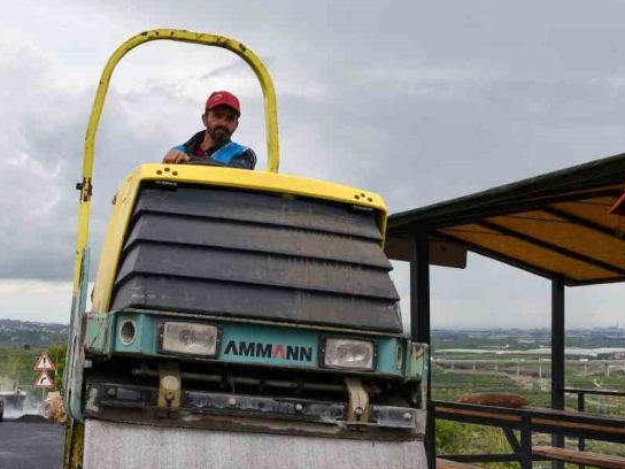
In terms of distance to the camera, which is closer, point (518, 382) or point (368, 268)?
point (368, 268)

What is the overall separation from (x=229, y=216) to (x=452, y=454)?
134 inches

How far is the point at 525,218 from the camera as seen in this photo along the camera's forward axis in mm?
7146

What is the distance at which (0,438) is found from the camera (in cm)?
1545

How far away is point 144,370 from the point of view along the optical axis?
4.02 meters

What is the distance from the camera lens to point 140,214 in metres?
4.29

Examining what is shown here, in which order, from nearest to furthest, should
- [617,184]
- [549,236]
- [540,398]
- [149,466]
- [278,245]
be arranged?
[149,466] < [278,245] < [617,184] < [549,236] < [540,398]

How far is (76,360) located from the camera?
4101 millimetres

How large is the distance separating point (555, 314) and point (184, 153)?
15.9 ft

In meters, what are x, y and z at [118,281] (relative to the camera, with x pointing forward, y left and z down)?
(4.30, 0.84, 0.20)

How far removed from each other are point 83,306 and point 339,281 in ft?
4.45

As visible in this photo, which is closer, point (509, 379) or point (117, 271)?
point (117, 271)

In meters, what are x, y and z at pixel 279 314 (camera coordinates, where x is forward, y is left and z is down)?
(4.07, 0.14, 0.33)

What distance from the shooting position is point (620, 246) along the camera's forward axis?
776cm

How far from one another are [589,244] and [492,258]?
3.60ft

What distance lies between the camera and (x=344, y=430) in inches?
156

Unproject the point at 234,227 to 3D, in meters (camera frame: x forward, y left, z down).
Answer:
(4.31, 0.34, -0.03)

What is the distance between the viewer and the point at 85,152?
554cm

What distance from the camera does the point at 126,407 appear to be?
384 cm

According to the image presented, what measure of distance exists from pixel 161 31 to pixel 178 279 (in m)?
2.07

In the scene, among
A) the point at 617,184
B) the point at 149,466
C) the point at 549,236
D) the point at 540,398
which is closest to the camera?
the point at 149,466

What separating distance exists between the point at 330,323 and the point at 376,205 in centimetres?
75

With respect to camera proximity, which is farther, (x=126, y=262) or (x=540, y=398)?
(x=540, y=398)
